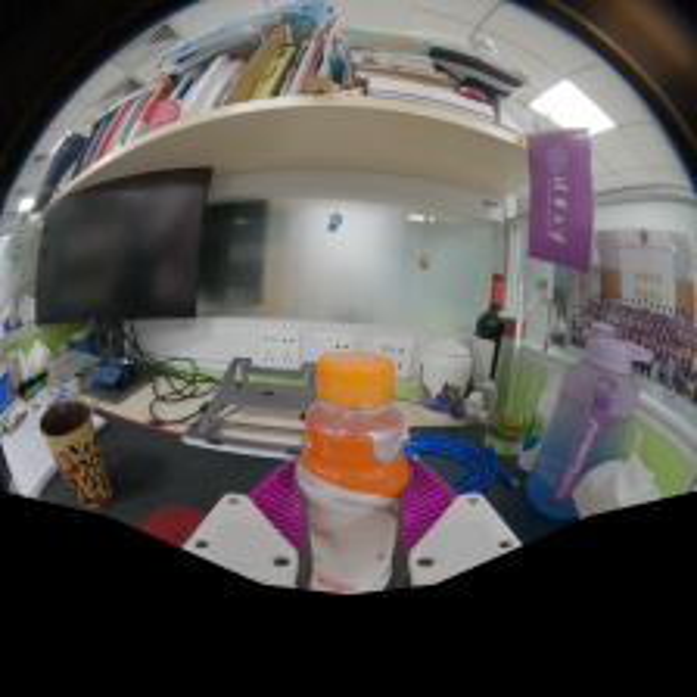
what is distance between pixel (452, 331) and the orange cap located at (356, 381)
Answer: Approximately 53.0 centimeters
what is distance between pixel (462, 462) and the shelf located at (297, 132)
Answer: Approximately 55.3 centimeters
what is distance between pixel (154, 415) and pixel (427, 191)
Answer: Approximately 67.8 centimeters
